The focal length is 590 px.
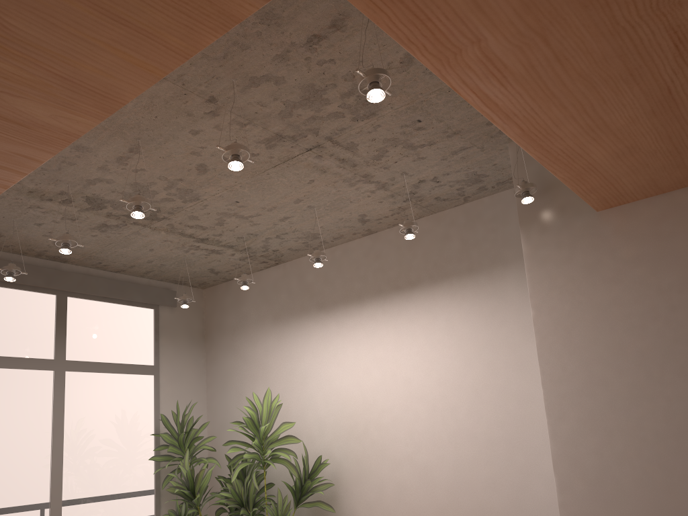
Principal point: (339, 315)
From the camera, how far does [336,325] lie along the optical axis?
5.43 meters

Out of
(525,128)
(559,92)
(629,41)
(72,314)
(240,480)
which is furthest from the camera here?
(72,314)

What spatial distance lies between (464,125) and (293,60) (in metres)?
1.20

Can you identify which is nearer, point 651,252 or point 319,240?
point 651,252

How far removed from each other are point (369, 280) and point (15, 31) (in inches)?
158

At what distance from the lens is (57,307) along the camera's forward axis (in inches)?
211

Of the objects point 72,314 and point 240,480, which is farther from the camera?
point 72,314

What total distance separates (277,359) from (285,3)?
384cm

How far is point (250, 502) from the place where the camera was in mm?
4872

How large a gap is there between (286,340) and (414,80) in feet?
10.7

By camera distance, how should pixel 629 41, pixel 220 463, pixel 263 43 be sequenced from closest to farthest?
pixel 629 41, pixel 263 43, pixel 220 463

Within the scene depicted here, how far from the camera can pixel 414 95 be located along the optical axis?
3170 millimetres

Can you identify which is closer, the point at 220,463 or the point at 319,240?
the point at 319,240

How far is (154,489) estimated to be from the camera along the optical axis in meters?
5.79

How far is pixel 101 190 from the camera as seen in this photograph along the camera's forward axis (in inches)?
159

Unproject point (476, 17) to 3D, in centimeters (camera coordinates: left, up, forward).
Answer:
(-40, 86, 172)

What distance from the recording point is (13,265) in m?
4.33

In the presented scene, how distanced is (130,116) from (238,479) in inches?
129

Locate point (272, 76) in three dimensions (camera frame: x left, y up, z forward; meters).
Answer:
(0.33, 1.18, 2.93)

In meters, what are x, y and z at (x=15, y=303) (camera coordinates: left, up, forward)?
(2.78, 0.11, 5.08)

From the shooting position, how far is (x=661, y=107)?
2.29m

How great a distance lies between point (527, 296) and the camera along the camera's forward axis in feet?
14.2

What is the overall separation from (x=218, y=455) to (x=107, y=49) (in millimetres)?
5261
